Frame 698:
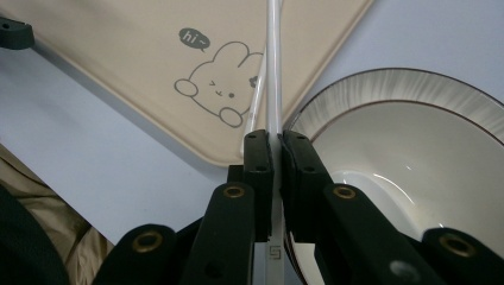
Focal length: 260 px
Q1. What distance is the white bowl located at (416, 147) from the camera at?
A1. roughly 19.1 cm

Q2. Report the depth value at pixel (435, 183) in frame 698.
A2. roughly 18.7 cm

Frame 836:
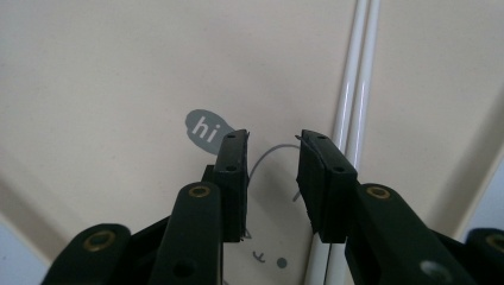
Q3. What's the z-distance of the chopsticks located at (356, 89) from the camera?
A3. roughly 13.6 cm

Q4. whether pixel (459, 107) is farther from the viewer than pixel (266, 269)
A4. yes

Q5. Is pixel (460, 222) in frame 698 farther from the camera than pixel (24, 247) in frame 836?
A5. yes

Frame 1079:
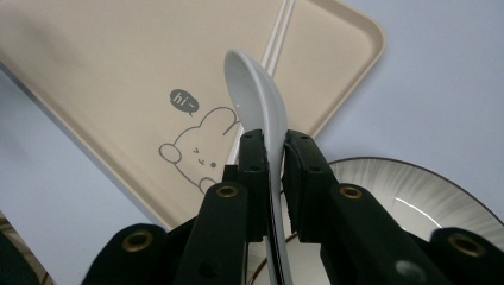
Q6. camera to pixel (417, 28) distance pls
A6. roughly 26.3 cm

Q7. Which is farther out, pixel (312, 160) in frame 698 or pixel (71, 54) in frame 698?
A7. pixel (71, 54) in frame 698

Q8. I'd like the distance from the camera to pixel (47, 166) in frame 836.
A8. roughly 12.4 cm

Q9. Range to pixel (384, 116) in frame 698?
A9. roughly 19.1 cm

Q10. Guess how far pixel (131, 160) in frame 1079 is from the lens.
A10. roughly 22.0 cm

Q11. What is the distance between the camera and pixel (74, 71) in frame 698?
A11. roughly 22.6 cm

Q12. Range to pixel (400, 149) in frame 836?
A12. roughly 13.0 cm

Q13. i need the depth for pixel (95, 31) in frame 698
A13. roughly 23.7 cm

